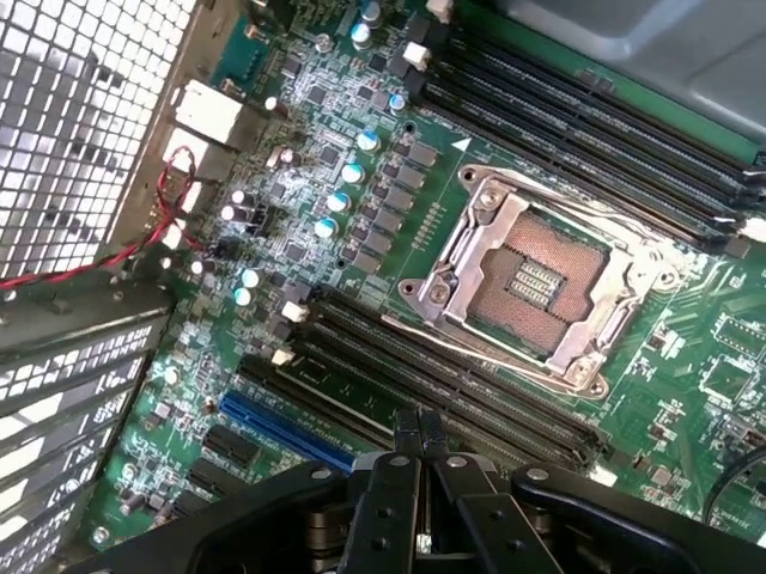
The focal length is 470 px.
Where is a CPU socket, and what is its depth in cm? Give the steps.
Position in the image: (541, 275)
Edges: (499, 360), (581, 198)
Apparent size = sqrt((581 - 499)^2 + (360 - 198)^2) = 182 px
Actual size ≈ 7.7 cm
Depth = focal length * actual size / apparent size = 470 * 7.7 / 182 = 19.9 cm
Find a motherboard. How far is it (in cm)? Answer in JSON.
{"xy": [456, 220], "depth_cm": 20.5}
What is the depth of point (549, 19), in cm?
18.5
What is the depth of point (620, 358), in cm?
20.4
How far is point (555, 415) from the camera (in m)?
0.21
